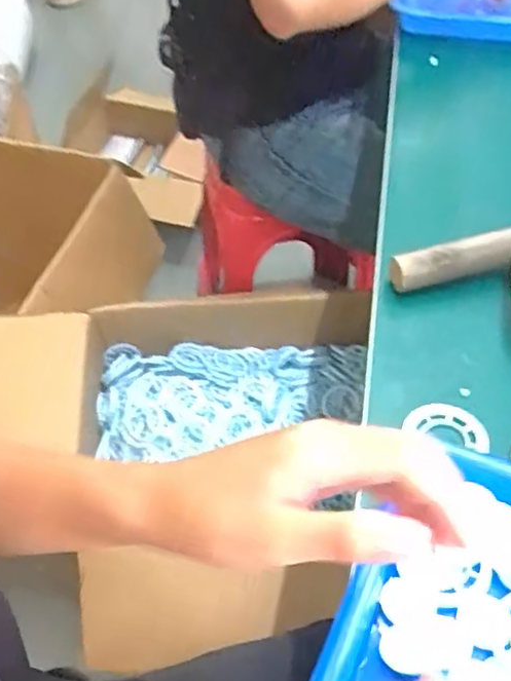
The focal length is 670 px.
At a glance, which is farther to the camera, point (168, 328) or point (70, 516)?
point (168, 328)

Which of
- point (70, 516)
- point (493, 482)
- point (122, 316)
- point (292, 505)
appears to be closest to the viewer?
point (292, 505)

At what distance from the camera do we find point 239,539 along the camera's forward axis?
10.58 inches

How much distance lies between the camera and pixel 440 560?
1.248ft

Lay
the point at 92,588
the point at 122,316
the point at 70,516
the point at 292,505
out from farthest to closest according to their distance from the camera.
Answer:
1. the point at 122,316
2. the point at 92,588
3. the point at 70,516
4. the point at 292,505

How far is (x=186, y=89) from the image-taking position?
1104 millimetres

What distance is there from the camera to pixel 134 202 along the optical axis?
1344 millimetres

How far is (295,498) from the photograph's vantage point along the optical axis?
10.73 inches

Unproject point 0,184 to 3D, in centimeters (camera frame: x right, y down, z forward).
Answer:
(-50.0, -28.2, 143.9)

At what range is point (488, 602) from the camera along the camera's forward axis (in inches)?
14.35

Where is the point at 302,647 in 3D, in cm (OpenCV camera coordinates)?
(4.3, 28.0, 55.4)

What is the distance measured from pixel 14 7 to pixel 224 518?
2.23 meters

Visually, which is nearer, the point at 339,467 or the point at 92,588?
the point at 339,467

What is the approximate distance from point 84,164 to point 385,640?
3.767 ft

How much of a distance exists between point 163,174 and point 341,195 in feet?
2.67

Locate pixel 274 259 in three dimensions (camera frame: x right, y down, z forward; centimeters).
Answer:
(5.1, -17.4, 171.8)

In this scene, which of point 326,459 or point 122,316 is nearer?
point 326,459

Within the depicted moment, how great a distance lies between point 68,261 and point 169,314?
0.42m

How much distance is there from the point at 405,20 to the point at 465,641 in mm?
748

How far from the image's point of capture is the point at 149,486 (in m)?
0.30

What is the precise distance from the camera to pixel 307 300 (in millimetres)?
1030

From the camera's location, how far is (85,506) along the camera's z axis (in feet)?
1.02

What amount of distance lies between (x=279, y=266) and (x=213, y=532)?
1457mm
